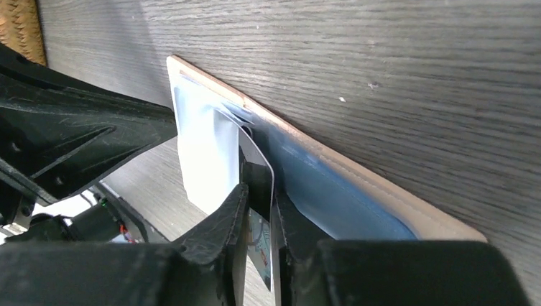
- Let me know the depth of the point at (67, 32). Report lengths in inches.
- 10.6 in
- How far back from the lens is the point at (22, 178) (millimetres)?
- 155 mm
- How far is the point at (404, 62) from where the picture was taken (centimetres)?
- 8.3 cm
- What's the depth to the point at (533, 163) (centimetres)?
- 7.3 cm
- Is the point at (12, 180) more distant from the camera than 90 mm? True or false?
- True
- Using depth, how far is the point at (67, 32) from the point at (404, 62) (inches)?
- 11.7 in
